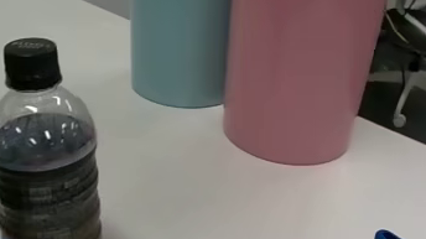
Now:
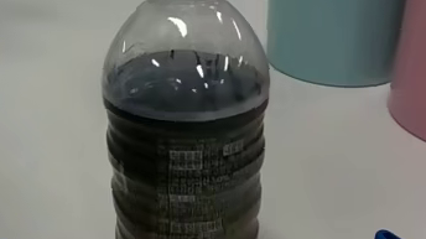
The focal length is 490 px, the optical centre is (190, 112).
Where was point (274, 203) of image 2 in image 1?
[125, 208]
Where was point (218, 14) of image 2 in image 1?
[57, 99]
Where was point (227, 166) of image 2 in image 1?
[68, 194]
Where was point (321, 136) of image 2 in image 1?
[167, 152]
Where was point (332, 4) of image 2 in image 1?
[176, 45]
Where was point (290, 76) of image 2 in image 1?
[150, 100]
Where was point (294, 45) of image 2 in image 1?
[150, 75]
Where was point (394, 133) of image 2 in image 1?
[222, 145]
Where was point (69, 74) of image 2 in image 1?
out of view
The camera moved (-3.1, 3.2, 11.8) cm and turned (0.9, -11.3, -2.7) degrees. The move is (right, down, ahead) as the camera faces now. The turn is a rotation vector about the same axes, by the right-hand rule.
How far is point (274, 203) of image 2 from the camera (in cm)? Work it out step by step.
Same point in image 1: (125, 208)
Lens distortion: small
With the camera's turn undone = (125, 208) rotated by (-0.9, 11.3, 2.7) degrees = (217, 214)
Shift in x = 217 - 274 = -57 px
Pixels from centre = 217 - 190 = 27 px
Depth = (focal length × move right - pixels from centre × move ahead) / shift = (490 × (-3.1) - 27 × 11.8) / (-57) = (-1519 - 318.6) / (-57) = -1837.6 / (-57) = 32.2 cm
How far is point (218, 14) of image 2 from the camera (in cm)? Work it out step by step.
Same point in image 1: (57, 99)
Lens distortion: small
With the camera's turn undone = (57, 99) rotated by (-0.9, 11.3, 2.7) degrees = (157, 103)
Shift in y = 103 - 14 = 89 px
Pixels from centre = 103 - 112 = -9 px
Depth = (focal length × move down - pixels from centre × move ahead) / shift = (490 × 3.2 - (-9) × 11.8) / 89 = (1568 - (-106.2)) / 89 = 1674.2 / 89 = 18.8 cm
